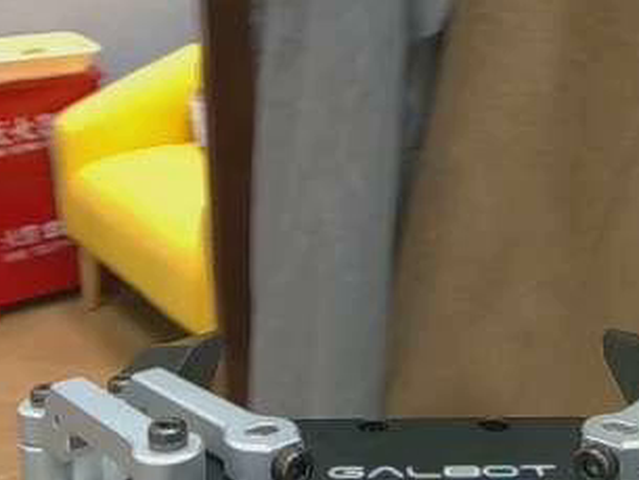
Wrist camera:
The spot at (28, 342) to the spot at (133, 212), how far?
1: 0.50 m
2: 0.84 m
1
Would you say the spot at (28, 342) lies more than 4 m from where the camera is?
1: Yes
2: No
2
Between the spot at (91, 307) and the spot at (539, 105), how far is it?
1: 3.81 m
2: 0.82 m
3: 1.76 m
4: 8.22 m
3
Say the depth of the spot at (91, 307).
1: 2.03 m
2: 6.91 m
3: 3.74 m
1
